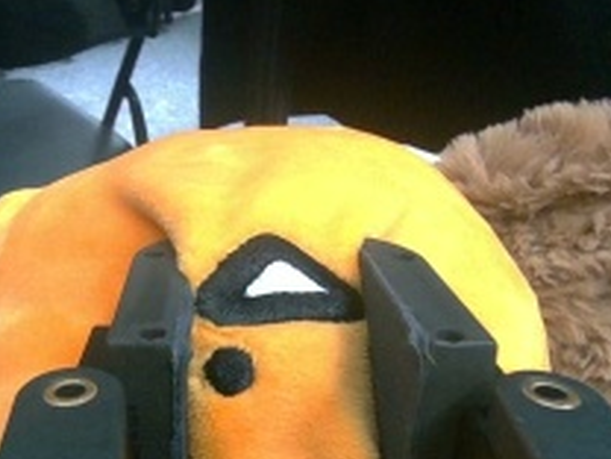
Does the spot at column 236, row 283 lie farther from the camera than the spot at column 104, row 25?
No.
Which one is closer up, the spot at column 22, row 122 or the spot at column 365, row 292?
It looks like the spot at column 365, row 292 is nearer.
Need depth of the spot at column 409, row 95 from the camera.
Roughly 150.0 centimeters from the viewpoint.
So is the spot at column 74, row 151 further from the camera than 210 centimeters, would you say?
No.
